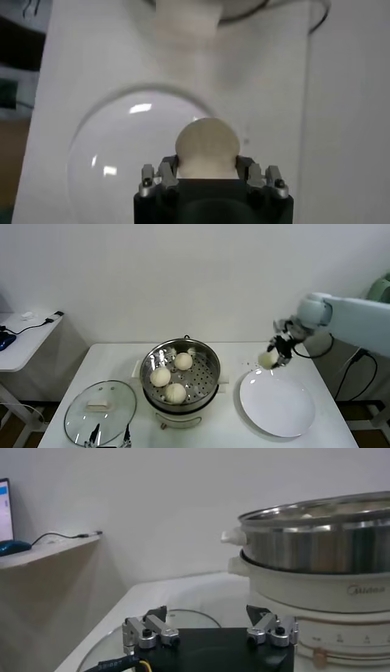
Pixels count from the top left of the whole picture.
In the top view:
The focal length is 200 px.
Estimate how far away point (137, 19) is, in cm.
42.4
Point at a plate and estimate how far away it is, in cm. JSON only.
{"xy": [116, 152], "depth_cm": 39.9}
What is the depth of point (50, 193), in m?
0.376
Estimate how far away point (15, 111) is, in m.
0.816
